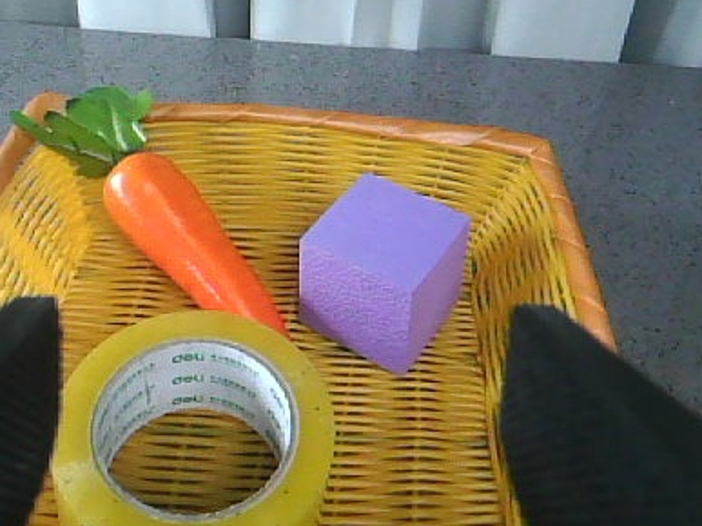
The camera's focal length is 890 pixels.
* **the carrot seen at x=155, y=204 or the tape nearest fingertips:** the tape
* **gripper move toward the yellow basket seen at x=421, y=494:** right 55 millimeters, down 206 millimeters and forward 214 millimeters
* **gripper tip distance to the cube:** 296 millimeters
